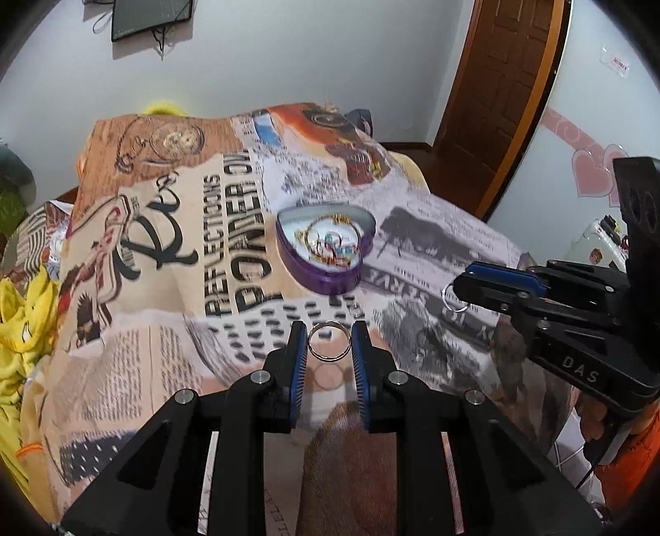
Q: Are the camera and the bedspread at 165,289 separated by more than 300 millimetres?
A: No
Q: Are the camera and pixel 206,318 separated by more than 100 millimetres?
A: Yes
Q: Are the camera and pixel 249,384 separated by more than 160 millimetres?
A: No
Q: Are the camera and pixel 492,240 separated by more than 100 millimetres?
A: Yes
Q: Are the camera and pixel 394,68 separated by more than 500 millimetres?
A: Yes
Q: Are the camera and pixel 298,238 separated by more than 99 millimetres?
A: Yes
